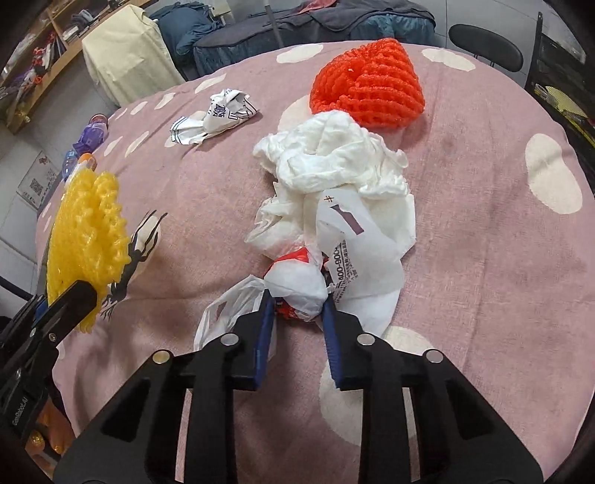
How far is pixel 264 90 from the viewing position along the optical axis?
212 mm

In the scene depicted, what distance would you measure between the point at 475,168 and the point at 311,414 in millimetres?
175

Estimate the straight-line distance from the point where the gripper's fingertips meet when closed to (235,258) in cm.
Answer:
4.7

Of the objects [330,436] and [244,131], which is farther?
[244,131]

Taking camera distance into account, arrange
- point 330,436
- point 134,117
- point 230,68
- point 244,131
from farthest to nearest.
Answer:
point 134,117 → point 230,68 → point 244,131 → point 330,436

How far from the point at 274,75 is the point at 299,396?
0.311 m

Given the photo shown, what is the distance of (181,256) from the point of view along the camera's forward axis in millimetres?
136

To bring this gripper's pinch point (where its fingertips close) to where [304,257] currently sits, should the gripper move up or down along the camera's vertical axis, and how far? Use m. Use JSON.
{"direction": "up", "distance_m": 0.028}

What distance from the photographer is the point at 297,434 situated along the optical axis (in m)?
0.083

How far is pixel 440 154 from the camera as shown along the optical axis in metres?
0.124

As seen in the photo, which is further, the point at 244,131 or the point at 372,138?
the point at 244,131

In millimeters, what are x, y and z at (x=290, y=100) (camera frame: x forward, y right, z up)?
(184, -7, 131)

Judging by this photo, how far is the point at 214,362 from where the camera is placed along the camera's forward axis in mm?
65

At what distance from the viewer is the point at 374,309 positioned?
0.362 ft

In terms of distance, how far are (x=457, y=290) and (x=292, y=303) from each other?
0.318ft

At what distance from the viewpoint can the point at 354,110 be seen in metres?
0.123

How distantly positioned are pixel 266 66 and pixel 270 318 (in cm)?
32.0

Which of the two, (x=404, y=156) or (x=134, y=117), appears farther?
(x=134, y=117)

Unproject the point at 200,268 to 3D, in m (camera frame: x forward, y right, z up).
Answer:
(0.132, -0.060, -0.017)

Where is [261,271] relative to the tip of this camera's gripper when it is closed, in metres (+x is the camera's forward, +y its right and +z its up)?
(0.005, -0.023, 0.018)

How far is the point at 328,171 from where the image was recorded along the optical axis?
0.107 meters

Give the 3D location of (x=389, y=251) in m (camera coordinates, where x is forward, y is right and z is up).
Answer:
(0.104, 0.044, -0.005)

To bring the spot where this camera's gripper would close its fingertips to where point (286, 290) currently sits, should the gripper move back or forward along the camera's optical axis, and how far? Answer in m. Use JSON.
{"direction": "back", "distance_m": 0.024}

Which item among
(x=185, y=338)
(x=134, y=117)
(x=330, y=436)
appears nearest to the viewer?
(x=330, y=436)

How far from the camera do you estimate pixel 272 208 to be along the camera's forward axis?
126mm

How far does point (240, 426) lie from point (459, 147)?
210 millimetres
